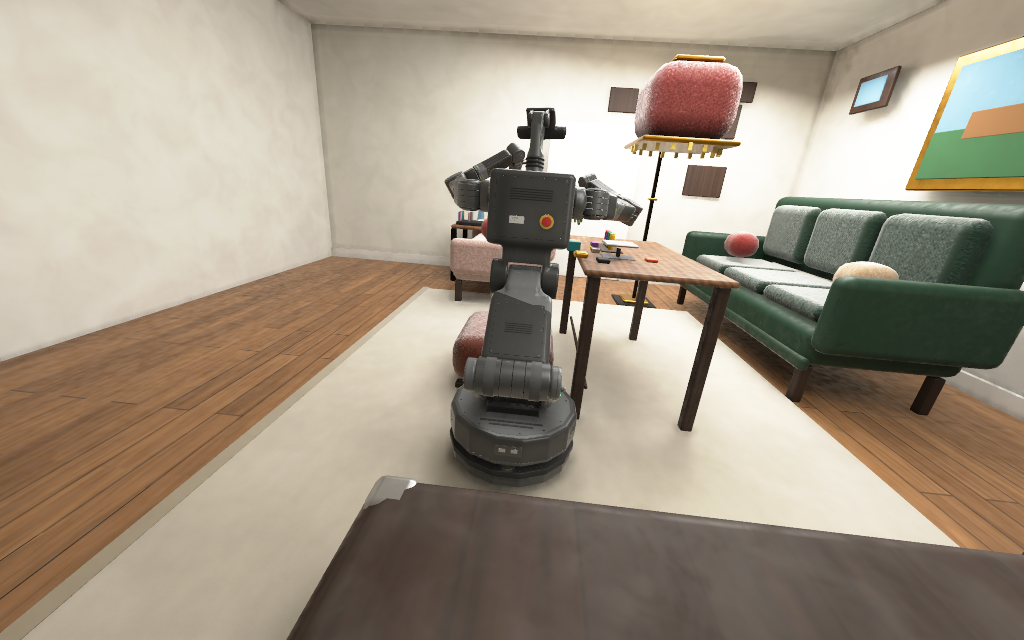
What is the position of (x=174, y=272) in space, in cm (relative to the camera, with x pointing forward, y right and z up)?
(293.0, -267.5, 37.6)

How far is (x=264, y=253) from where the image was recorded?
12.714ft

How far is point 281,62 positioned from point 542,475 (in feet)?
15.798

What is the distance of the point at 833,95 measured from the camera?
3.935m

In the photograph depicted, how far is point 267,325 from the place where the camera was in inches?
107.26

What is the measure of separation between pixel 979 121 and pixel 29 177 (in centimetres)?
578.5

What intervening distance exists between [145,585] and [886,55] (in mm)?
5856

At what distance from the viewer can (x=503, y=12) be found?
11.909 feet

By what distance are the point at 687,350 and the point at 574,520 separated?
2796mm

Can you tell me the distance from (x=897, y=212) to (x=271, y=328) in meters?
4.326

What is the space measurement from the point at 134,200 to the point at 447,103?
10.331 feet

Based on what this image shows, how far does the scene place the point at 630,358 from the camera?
2.571 meters

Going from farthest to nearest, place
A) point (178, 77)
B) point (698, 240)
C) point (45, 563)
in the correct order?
point (698, 240)
point (178, 77)
point (45, 563)

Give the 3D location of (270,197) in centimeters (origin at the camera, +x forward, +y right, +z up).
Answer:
(388.6, -253.8, 128.7)

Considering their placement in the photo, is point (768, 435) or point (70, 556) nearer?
point (70, 556)

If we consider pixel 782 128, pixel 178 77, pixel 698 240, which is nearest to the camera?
pixel 178 77

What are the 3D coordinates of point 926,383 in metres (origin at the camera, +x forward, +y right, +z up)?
(2.125, 2.382, -0.365)

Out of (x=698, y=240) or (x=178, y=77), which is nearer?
(x=178, y=77)

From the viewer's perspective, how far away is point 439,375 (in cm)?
216.0

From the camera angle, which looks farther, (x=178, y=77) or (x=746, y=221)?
(x=746, y=221)

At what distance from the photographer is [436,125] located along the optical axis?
450.9cm

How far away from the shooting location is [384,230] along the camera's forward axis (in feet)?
16.384

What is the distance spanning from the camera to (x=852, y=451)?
1.789 metres
